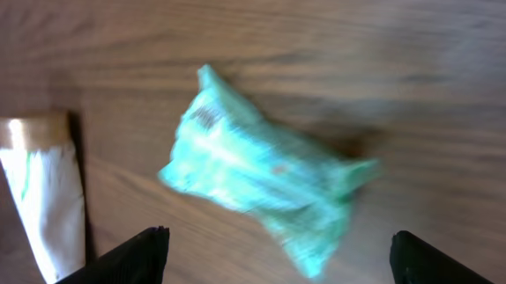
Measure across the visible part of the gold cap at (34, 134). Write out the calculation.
Actual size ≈ 2.9 cm
Edges: (32, 114), (36, 150)
Apparent size = √((36 - 32)² + (150 - 114)²) = 36 px
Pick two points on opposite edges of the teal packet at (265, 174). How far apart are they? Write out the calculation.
Actual size ≈ 13.5 cm
Edges: (179, 126), (348, 222)
Apparent size = √((348 - 179)² + (222 - 126)²) = 194 px
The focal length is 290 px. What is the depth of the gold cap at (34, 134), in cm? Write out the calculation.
Distance from the camera = focal length × actual size / apparent size = 290 × 2.9 / 36 = 23.4 cm
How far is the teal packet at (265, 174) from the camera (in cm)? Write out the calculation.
Distance from the camera = focal length × actual size / apparent size = 290 × 13.5 / 194 = 20.2 cm
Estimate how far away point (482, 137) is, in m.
0.141
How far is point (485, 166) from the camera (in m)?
0.143
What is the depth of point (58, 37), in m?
0.247
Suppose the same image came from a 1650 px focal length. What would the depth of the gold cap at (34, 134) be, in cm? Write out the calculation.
Distance from the camera = focal length × actual size / apparent size = 1650 × 2.9 / 36 = 132.9 cm
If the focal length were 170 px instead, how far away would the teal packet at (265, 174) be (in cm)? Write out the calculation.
Distance from the camera = focal length × actual size / apparent size = 170 × 13.5 / 194 = 11.8 cm
